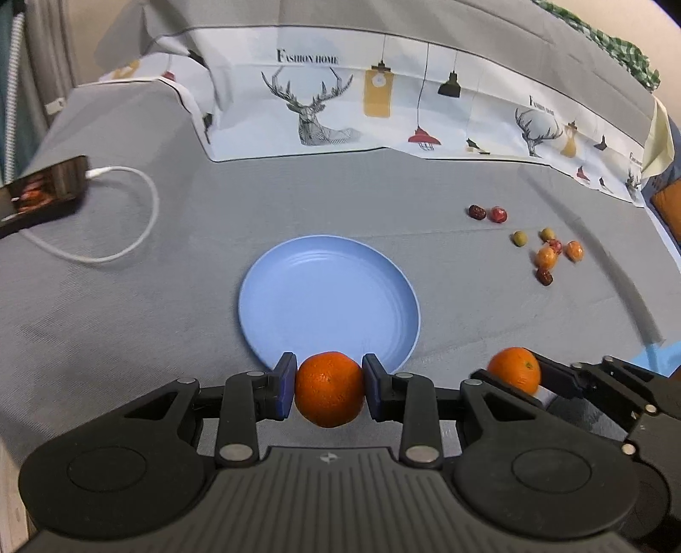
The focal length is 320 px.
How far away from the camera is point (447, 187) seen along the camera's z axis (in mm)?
540

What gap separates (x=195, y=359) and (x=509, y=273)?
448mm

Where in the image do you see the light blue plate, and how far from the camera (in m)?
[328, 298], 0.364 m

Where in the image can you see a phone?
[45,189]

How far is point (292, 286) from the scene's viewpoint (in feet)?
1.190

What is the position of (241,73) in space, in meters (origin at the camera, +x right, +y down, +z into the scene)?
(-0.171, -0.398, 0.485)

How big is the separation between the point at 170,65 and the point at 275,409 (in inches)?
22.69

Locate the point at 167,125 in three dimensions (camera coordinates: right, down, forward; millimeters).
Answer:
(-218, -210, 341)

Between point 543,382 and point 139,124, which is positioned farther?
point 139,124

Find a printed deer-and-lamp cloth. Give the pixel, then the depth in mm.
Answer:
(383,106), 605 mm

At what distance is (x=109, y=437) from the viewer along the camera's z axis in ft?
0.179

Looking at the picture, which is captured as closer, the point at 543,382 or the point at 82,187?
the point at 543,382

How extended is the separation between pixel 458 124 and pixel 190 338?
716mm

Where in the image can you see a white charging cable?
(156, 204)

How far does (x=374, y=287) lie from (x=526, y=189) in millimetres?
490

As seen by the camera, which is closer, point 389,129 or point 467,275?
point 467,275

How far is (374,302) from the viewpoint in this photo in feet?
1.207

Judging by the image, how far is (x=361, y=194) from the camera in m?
0.491

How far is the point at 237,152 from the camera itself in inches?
20.19

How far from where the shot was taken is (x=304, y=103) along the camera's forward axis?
22.41 inches

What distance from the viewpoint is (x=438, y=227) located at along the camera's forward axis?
473 mm
